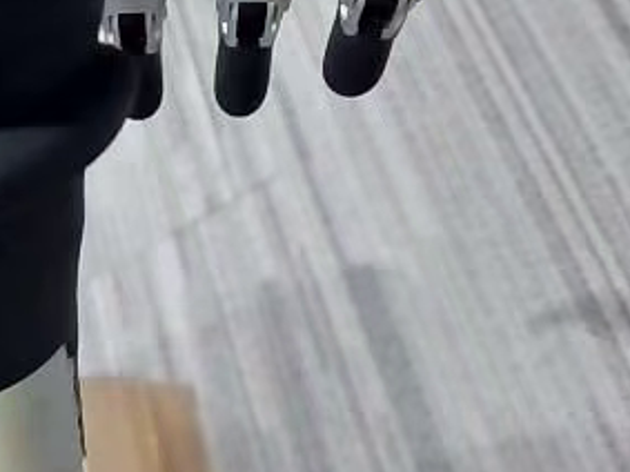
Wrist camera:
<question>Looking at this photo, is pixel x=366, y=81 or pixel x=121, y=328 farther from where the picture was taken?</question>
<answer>Pixel x=121, y=328.</answer>
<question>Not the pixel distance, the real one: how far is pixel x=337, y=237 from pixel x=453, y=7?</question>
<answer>0.236m.</answer>
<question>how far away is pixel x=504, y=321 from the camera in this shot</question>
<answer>0.616m.</answer>
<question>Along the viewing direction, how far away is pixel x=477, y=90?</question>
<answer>0.664m.</answer>
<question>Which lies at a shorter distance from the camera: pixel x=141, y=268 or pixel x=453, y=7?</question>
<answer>Pixel x=453, y=7.</answer>
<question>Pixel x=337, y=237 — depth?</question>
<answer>0.693m.</answer>
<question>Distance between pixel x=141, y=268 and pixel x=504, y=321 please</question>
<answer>0.401m.</answer>
